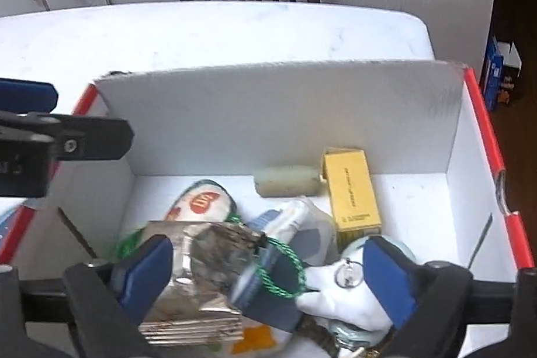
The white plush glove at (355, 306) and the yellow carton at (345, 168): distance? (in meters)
0.122 m
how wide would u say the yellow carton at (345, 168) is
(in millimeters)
32 mm
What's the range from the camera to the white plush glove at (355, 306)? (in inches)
8.7 in
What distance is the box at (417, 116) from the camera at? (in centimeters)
30.7 cm
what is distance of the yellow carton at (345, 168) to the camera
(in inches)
12.7 in
